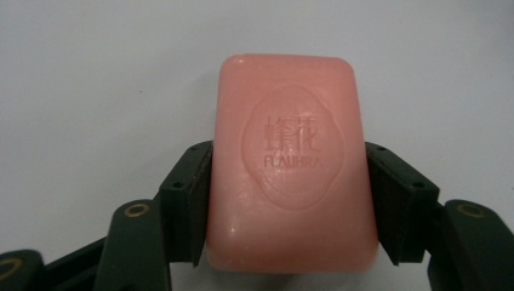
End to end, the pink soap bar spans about 6.3cm.
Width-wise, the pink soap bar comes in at 4.4cm.
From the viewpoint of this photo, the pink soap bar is 6.8cm away.
